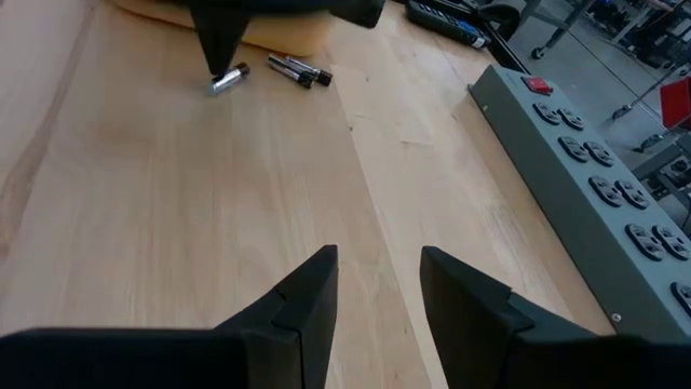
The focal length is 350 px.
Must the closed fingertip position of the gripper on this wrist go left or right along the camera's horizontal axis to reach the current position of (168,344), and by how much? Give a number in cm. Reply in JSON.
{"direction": "left", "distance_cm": 2.8}

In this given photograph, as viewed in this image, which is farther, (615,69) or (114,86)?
(615,69)

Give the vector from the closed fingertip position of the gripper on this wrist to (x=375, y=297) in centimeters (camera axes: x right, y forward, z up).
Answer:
(0.6, 9.2, -4.0)

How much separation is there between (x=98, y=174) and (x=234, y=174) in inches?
2.77

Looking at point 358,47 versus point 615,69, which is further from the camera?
point 615,69

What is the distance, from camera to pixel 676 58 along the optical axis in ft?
13.486

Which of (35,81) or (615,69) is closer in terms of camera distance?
(35,81)

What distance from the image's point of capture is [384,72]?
368mm

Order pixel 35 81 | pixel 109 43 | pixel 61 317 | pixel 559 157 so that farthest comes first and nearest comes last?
pixel 559 157 > pixel 109 43 > pixel 35 81 > pixel 61 317

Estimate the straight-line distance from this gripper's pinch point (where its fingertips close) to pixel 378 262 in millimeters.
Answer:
111

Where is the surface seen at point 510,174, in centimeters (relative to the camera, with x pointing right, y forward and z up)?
(15.8, 33.8, 2.1)

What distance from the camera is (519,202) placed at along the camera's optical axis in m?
0.315

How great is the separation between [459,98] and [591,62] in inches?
187.67

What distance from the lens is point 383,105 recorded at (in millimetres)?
329

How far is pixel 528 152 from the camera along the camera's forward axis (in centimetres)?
33.7

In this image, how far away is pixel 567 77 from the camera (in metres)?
3.351

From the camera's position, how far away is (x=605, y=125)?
294.2cm

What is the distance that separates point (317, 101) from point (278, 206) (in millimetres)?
119

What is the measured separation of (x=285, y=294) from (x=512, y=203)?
28.8cm

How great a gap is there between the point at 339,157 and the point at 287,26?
12.5 cm

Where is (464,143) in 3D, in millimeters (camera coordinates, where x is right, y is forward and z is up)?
(115, 341, 52)

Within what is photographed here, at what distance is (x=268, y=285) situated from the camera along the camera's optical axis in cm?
18.1

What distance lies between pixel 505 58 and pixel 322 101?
350mm

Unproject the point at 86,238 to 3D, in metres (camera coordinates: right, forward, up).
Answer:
(-0.122, 0.162, -0.020)

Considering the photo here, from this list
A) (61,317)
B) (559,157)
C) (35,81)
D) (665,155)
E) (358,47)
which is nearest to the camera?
(61,317)

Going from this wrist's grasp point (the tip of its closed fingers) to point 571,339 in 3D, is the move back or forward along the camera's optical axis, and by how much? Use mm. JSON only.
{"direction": "back", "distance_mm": 64}

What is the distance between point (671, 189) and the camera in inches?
83.03
